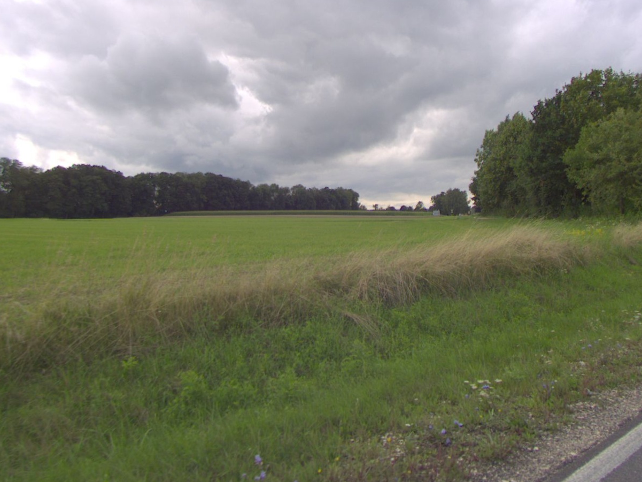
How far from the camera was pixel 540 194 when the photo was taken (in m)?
47.0

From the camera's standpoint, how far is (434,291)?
8.40 metres

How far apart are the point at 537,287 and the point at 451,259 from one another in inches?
76.5

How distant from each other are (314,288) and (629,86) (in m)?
37.3

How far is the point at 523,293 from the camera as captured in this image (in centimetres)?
909

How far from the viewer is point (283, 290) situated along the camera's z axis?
6987mm

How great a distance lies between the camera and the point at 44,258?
1474 cm

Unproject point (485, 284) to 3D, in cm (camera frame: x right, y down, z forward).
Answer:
(287, 72, 941)

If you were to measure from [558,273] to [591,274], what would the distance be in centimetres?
100

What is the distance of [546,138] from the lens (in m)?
39.9

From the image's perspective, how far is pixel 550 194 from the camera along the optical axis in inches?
1857

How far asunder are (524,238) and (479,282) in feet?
10.7

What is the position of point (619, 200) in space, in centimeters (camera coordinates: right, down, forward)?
(1656, -218, 3003)

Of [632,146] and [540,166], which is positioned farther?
[540,166]

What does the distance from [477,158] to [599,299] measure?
6563cm

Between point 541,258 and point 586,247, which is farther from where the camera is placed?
point 586,247

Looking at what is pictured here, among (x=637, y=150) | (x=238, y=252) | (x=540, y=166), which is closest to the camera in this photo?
(x=238, y=252)

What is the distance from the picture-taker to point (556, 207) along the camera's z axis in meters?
46.2

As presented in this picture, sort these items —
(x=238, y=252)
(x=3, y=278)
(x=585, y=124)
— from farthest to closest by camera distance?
(x=585, y=124)
(x=238, y=252)
(x=3, y=278)

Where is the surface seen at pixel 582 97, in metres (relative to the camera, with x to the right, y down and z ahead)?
(18.23, -9.66, 37.24)

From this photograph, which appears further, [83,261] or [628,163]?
[628,163]

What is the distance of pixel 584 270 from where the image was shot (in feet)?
38.2

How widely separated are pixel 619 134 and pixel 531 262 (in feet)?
85.7
